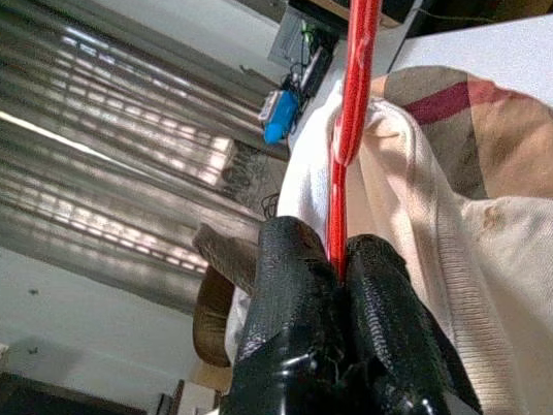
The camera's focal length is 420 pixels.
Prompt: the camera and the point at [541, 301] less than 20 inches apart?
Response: yep

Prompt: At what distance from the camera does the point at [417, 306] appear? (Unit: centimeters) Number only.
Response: 6.7

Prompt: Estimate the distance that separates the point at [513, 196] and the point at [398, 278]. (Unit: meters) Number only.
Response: 0.176

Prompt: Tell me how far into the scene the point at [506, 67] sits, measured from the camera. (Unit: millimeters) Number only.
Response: 312

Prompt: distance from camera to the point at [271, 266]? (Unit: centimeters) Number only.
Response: 7.5

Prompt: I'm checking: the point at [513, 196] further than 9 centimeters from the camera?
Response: yep

